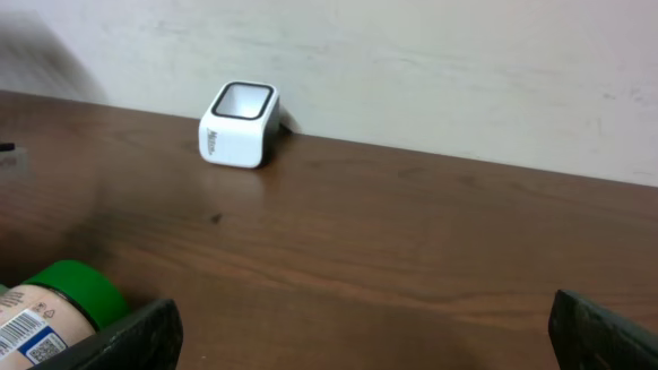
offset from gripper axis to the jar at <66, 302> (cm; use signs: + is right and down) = (-17, 8)
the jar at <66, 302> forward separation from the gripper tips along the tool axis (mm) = 95
